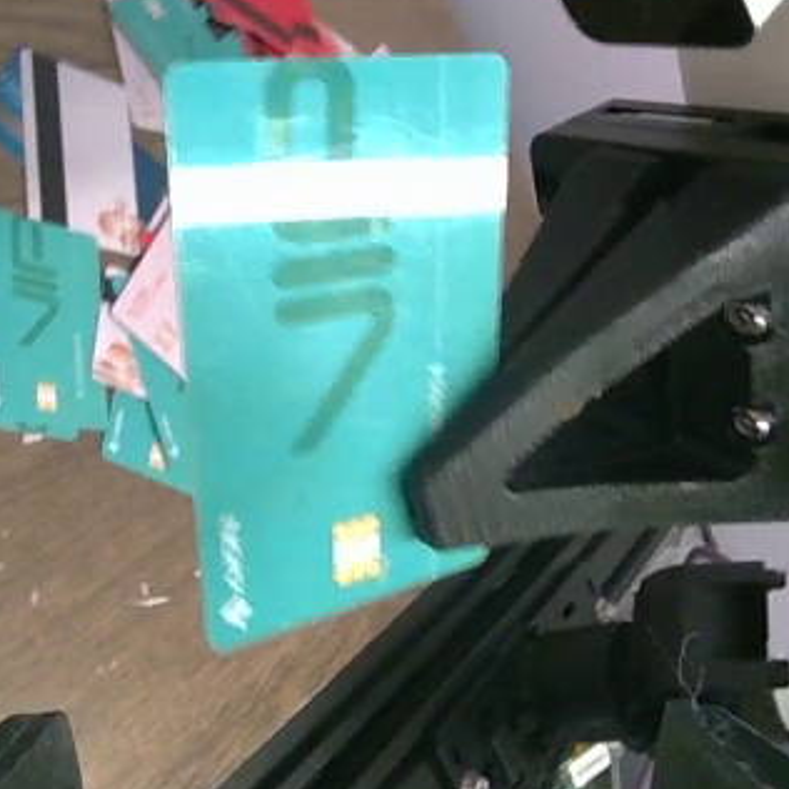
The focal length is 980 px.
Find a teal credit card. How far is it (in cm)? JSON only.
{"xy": [338, 188], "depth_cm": 13.6}
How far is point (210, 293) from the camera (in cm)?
13.1
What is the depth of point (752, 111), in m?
0.190
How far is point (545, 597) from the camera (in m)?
0.590
